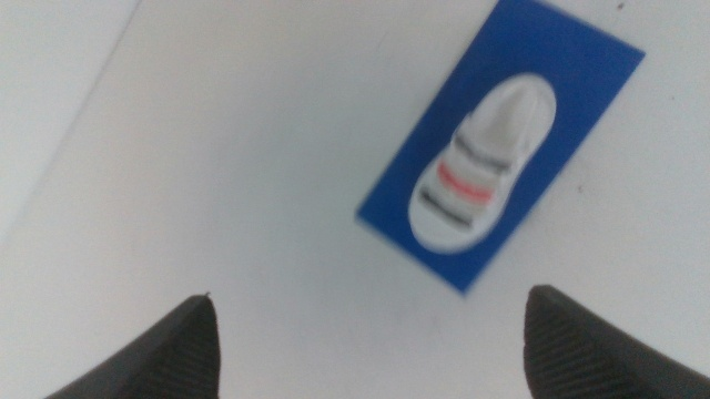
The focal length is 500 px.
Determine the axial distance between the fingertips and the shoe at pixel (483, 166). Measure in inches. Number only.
7.3

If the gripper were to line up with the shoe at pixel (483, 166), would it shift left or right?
right

